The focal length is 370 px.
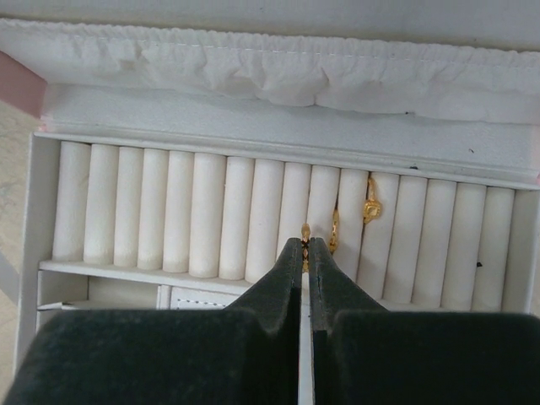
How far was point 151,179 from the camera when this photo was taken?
0.183 m

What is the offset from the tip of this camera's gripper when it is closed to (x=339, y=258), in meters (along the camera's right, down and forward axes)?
(0.018, 0.009, 0.020)

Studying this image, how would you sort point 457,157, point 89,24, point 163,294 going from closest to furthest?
1. point 89,24
2. point 457,157
3. point 163,294

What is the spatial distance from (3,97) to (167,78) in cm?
7.5

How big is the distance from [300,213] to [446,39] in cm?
9.6

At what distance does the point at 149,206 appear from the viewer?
18.4cm

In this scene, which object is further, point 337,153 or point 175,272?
point 175,272

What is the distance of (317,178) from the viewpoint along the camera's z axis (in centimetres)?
16.9

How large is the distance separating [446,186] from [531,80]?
61mm

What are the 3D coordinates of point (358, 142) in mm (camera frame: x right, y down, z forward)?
(38, -26, 154)

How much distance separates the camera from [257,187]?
17.4cm

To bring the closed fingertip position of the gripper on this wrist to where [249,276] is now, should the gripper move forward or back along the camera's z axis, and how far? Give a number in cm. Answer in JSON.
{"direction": "forward", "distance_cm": 2.7}

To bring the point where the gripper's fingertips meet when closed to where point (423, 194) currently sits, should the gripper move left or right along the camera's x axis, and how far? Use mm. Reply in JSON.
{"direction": "right", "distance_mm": 55}

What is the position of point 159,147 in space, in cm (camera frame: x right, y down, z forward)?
(-5.0, -2.5, 17.2)

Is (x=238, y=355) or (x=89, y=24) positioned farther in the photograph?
(x=89, y=24)

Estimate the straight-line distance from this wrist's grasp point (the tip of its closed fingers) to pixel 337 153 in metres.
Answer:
0.042

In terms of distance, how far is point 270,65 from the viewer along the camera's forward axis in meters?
0.118

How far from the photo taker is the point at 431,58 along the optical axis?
4.10 inches

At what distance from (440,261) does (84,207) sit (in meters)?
0.172

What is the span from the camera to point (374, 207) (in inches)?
6.34

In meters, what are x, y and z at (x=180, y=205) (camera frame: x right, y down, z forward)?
(-0.042, 0.001, 0.181)

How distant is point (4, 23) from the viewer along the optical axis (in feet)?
0.415

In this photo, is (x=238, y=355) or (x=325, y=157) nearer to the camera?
(x=238, y=355)

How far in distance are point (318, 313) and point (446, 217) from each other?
10.9 cm

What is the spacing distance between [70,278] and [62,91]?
0.090 m

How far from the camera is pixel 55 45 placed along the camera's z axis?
133 millimetres

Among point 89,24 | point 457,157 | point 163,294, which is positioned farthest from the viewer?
point 163,294
